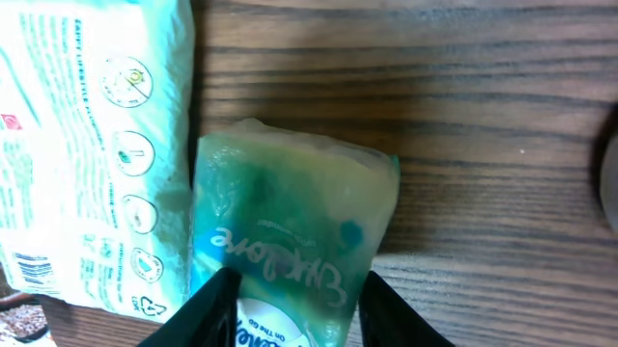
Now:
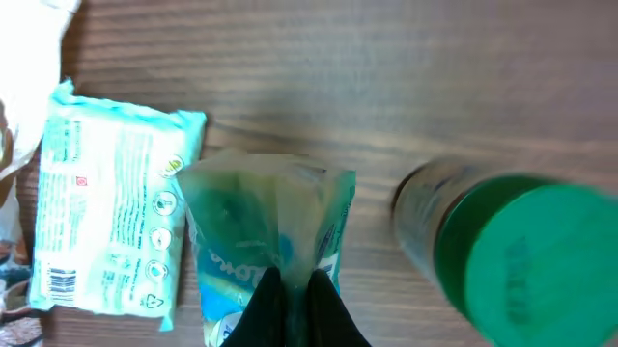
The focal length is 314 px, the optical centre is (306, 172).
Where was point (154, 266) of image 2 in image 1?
[140, 257]
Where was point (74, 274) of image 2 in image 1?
[47, 261]
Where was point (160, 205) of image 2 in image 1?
[124, 158]
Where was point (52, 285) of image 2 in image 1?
[24, 275]
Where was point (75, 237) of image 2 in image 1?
[30, 210]
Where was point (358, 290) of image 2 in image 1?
[503, 306]
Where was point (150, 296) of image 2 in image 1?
[144, 300]
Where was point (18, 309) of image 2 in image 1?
[11, 296]
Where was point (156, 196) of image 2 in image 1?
[115, 141]
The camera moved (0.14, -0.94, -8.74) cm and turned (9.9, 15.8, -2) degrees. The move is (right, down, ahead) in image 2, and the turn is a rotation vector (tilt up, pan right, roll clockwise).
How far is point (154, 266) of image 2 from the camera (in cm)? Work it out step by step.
Match in image 1: (140, 257)
Lens distortion: small
With the camera's turn undone = (140, 257) rotated by (-9.9, -15.8, 2) degrees = (-19, 338)
Shift in x = -19 − 154 = -173 px
Pixels from centre = -19 − 306 = -325 px
Depth = (focal length × move right − pixels from centre × move ahead) / shift = (314 × 0.14 − (-325) × (-8.74)) / (-173) = (43.96 − 2840.5) / (-173) = -2796.54 / (-173) = 16.2 cm
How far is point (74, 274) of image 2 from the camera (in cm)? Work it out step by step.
Match in image 1: (47, 261)
Lens distortion: small
With the camera's turn undone = (47, 261) rotated by (-9.9, -15.8, 2) degrees = (-190, 356)
Shift in x = -190 − 74 = -264 px
Pixels from centre = -190 − 306 = -496 px
Depth = (focal length × move right − pixels from centre × move ahead) / shift = (314 × 0.14 − (-496) × (-8.74)) / (-264) = (43.96 − 4335.04) / (-264) = -4291.08 / (-264) = 16.3 cm
